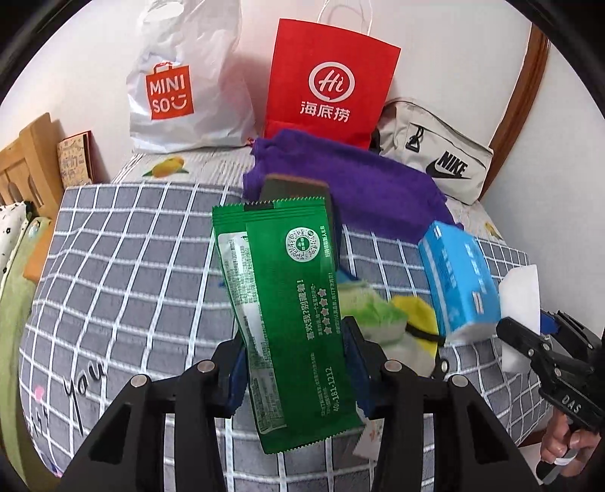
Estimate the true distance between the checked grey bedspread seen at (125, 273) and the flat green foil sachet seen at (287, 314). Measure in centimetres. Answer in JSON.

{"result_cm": 22.0}

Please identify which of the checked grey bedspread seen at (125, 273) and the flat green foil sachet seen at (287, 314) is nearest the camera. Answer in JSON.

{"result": "flat green foil sachet"}

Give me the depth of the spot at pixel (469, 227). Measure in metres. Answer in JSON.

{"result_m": 0.410}

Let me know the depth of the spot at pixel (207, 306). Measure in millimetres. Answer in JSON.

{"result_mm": 210}

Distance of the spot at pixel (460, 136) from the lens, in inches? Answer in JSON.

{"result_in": 15.6}

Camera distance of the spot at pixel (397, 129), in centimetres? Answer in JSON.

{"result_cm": 41.5}

